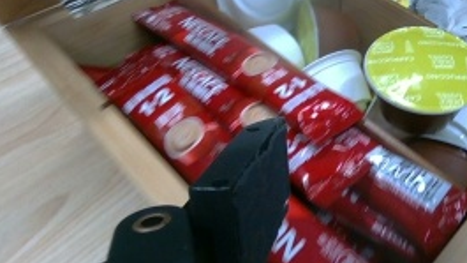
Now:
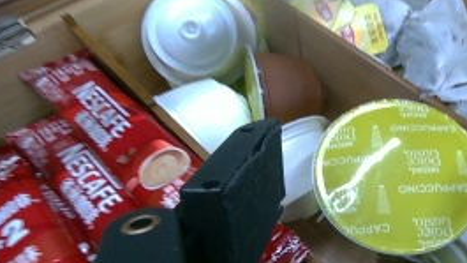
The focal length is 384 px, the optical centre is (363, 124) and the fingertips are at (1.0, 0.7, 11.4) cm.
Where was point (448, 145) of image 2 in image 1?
[459, 53]
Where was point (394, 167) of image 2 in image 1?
[422, 64]
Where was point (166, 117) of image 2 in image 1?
[253, 38]
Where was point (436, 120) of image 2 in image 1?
[450, 39]
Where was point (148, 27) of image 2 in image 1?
out of view
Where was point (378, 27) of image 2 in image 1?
out of view
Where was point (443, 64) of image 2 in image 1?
[452, 14]
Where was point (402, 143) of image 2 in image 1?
[427, 51]
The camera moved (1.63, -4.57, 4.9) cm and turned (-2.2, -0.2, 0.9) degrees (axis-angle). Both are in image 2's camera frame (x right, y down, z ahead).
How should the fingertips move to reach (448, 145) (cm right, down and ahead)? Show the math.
Same point in image 1: (459, 53)
Lens distortion: small
Corrected for the turn = (459, 53) rotated by (2.2, 0.2, -0.9) degrees = (460, 36)
Shift in y = 36 − 145 = -109 px
Pixels from centre = 36 − 124 = -88 px
Depth = (focal length × move down − pixels from centre × move ahead) ÷ shift = (384 × (-4.57) − (-88) × 4.9) ÷ (-109) = (-1754.88 − (-431.2)) ÷ (-109) = -1323.68 ÷ (-109) = 12.1 cm
Right of the camera = (x − centre x) × depth ÷ focal length = (448 − 363) × 12.1 ÷ 384 = 2.7 cm
Down from the camera = (y − centre y) × depth ÷ focal length = (145 − 124) × 12.1 ÷ 384 = 0.7 cm
From the fingertips = (right, down, depth) − fingertips = (2.7, 0.7, 12.1) − (1.0, 0.7, 11.4) = (1.7, 0.0, 0.7) cm
Between the fingers? maybe
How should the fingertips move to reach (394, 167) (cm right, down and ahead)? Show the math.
Same point in image 1: (422, 64)
Lens distortion: small
Corrected for the turn = (422, 64) rotated by (2.2, 0.2, -0.9) degrees = (423, 48)
Shift in y = 48 − 167 = -119 px
Pixels from centre = 48 − 124 = -76 px
Depth = (focal length × move down − pixels from centre × move ahead) ÷ shift = (384 × (-4.57) − (-76) × 4.9) ÷ (-119) = (-1754.88 − (-372.4)) ÷ (-119) = -1382.48 ÷ (-119) = 11.6 cm
Right of the camera = (x − centre x) × depth ÷ focal length = (394 − 363) × 11.6 ÷ 384 = 0.9 cm
Down from the camera = (y − centre y) × depth ÷ focal length = (167 − 124) × 11.6 ÷ 384 = 1.3 cm
From the fingertips = (right, down, depth) − fingertips = (0.9, 1.3, 11.6) − (1.0, 0.7, 11.4) = (-0.1, 0.6, 0.2) cm
Between the fingers? yes
